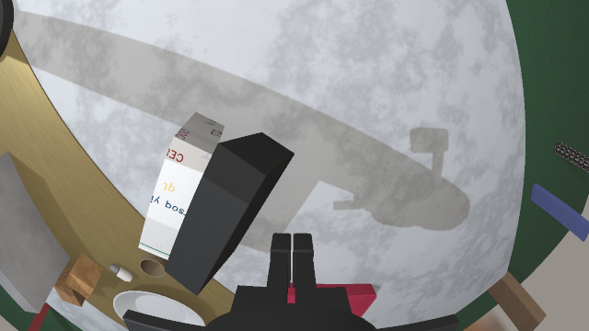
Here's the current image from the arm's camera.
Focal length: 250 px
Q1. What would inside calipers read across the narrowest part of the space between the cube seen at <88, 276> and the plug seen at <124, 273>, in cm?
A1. ~2.6 centimeters.

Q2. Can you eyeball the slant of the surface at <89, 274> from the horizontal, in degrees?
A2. ~90 degrees.

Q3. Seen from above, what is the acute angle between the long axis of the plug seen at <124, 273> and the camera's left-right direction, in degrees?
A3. ~46 degrees.

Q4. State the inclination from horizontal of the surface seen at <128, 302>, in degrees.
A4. ~30 degrees.

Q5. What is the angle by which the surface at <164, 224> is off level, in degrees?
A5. ~0 degrees.

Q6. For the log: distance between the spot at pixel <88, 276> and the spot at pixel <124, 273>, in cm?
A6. ~5.9 centimeters.

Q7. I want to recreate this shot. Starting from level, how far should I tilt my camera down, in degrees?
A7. ~63 degrees.

